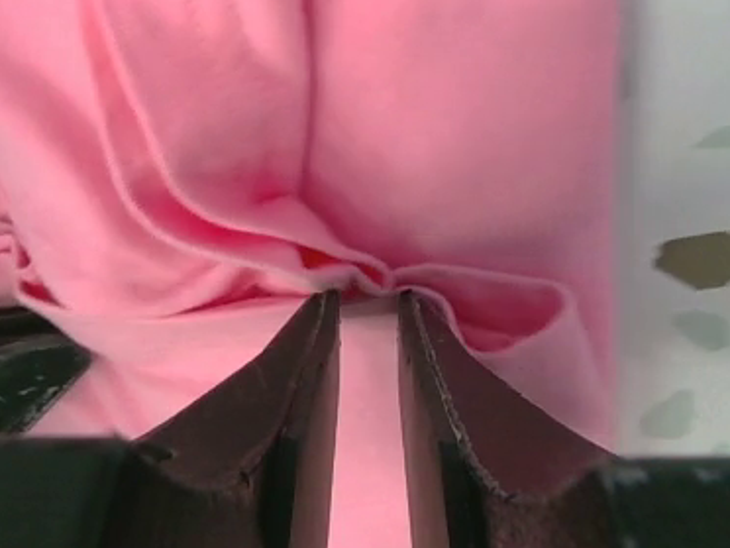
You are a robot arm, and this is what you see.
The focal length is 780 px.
viewer distance to pixel x=485, y=248 (mm): 142
distance camera to pixel x=462, y=71 (mm): 126
camera range to pixel x=252, y=303 (mm): 164
pixel x=570, y=490 z distance from camera (mm): 35
sensor-to-pixel x=132, y=103 distance (mm): 144
sensor-to-pixel x=79, y=321 distance (mm): 182
pixel x=216, y=116 depth (mm): 142
Euclidean distance pixel x=79, y=321 to pixel x=132, y=103 (mm): 61
